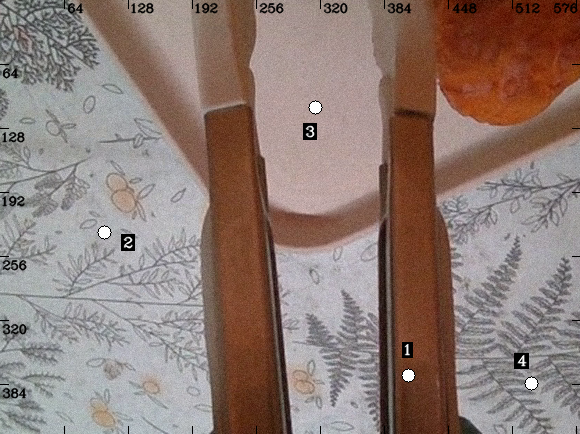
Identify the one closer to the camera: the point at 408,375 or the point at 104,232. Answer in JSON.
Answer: {"value": "point at 408,375"}
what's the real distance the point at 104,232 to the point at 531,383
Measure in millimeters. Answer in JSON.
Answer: {"value_mm": 183}
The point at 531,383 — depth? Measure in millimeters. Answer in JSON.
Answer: {"value_mm": 202}
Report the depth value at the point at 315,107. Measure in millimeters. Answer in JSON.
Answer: {"value_mm": 179}
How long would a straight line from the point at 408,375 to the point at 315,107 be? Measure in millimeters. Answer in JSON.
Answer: {"value_mm": 122}
